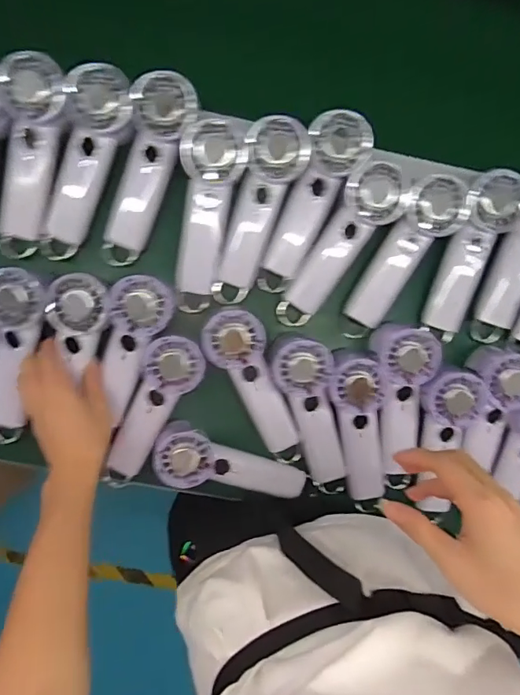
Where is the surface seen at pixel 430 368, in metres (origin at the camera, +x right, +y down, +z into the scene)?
(0.188, 0.024, 0.553)

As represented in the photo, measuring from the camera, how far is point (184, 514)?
2.131 ft

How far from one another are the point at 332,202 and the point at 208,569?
395 millimetres

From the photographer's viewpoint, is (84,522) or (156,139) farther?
(156,139)

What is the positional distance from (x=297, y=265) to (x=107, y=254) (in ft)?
0.703

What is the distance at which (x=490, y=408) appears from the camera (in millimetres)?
577

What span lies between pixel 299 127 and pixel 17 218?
316 mm

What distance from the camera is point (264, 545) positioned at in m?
0.442

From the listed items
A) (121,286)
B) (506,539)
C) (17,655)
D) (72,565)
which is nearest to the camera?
(506,539)

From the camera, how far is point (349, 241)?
0.563 meters

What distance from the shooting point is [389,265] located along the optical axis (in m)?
0.568

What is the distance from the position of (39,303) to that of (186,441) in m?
0.210

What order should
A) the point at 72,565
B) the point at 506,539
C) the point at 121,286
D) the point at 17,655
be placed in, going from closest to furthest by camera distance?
the point at 506,539 < the point at 17,655 < the point at 72,565 < the point at 121,286

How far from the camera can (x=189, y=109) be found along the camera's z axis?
520mm

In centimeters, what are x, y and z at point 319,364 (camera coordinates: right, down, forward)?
(6.5, 1.9, 54.6)

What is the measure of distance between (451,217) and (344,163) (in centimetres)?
12.5

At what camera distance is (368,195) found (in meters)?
0.534

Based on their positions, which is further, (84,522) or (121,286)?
(121,286)

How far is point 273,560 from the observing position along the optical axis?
0.434 metres

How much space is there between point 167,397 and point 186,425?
0.043m

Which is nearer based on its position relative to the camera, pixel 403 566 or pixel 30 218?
pixel 403 566

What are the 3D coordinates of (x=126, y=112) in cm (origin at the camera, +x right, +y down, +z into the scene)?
(-13.4, -23.4, 52.1)

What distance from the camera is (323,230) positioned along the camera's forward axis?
0.568m
